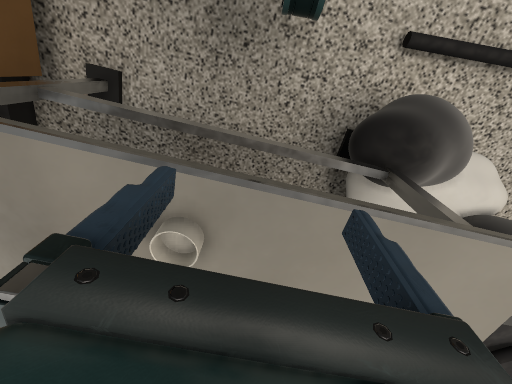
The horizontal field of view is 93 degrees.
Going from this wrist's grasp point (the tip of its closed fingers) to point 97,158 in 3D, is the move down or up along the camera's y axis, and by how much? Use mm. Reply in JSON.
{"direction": "up", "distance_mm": 56}

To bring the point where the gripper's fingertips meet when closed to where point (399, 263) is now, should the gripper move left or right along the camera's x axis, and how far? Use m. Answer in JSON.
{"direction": "right", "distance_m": 0.060}

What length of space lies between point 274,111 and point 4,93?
907 mm

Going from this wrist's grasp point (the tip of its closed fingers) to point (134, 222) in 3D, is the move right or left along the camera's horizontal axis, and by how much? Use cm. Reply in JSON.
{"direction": "left", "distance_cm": 5.5}

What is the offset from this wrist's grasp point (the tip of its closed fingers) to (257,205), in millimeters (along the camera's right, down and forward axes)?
(-2, 15, 227)

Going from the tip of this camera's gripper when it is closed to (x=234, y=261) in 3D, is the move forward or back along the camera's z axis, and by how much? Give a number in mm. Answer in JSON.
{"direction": "forward", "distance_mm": 280}

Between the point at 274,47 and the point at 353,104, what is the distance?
430mm

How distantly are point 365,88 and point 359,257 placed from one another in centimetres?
114.4

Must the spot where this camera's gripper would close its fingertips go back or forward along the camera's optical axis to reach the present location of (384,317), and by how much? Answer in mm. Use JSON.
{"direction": "back", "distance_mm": 89}

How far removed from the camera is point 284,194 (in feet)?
1.21

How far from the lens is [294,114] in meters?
1.13

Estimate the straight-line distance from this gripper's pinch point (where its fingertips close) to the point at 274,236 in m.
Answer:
0.26

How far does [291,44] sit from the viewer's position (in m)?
1.01

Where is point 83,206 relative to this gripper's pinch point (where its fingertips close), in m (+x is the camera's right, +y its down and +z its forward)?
(-0.284, 0.017, 0.240)

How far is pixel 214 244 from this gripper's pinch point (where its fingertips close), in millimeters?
288

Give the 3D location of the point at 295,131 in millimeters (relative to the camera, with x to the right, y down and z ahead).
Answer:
(190, -292, 1166)

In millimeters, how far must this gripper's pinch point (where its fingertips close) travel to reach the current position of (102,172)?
318

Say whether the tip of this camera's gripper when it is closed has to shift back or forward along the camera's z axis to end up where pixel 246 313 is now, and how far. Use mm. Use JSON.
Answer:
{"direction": "back", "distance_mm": 97}

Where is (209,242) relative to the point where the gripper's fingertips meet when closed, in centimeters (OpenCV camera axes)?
(-8.5, 8.0, 26.3)

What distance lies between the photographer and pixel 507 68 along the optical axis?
3.335 feet
